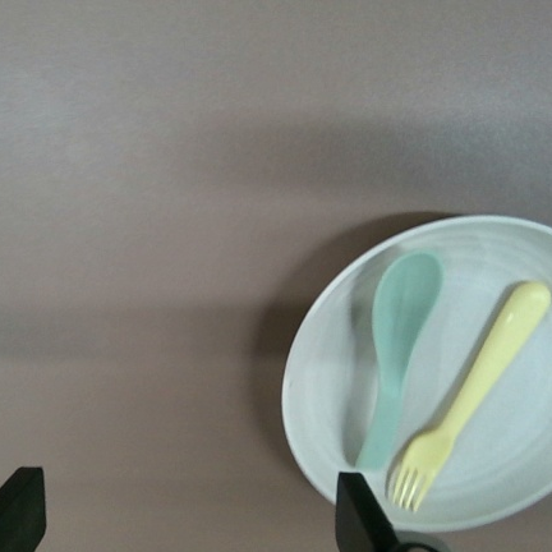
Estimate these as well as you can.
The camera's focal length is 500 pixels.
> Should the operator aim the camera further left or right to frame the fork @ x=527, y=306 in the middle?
Right.
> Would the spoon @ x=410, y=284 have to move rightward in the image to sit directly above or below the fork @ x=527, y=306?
Yes.
